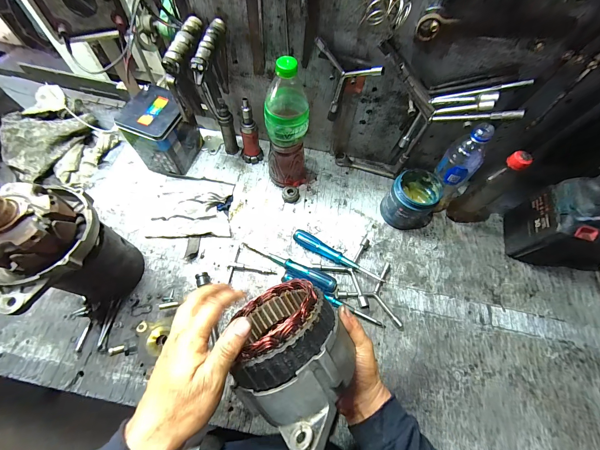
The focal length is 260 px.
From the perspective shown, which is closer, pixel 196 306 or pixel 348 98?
pixel 196 306

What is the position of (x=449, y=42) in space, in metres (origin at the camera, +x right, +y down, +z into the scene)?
(0.225, -0.275, 0.393)

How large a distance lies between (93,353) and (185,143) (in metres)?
0.427

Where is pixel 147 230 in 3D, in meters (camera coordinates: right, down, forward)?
(-0.315, 0.011, 0.539)

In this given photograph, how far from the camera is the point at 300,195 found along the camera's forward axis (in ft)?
1.958

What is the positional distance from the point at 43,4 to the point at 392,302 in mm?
734

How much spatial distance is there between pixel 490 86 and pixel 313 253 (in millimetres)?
403

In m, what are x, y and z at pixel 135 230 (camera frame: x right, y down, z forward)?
(-0.339, 0.012, 0.538)

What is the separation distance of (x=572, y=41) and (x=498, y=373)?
0.523 metres

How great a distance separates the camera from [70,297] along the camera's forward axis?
47.1 centimetres

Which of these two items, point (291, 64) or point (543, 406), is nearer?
point (291, 64)

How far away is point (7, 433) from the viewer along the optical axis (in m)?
1.081

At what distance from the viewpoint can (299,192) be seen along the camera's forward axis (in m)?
0.600

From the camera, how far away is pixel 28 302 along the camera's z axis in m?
0.318

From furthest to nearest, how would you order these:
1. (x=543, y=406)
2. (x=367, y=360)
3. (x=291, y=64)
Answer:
(x=543, y=406), (x=291, y=64), (x=367, y=360)

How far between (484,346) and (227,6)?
72.7 cm

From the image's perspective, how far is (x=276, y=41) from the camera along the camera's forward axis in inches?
17.42

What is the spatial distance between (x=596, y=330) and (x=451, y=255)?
29.4cm

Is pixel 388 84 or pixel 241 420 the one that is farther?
pixel 388 84

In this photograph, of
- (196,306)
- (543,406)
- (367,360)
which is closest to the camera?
(196,306)

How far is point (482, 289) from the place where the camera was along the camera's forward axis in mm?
526

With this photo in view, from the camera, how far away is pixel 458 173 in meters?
0.474

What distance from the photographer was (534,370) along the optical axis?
0.467 metres
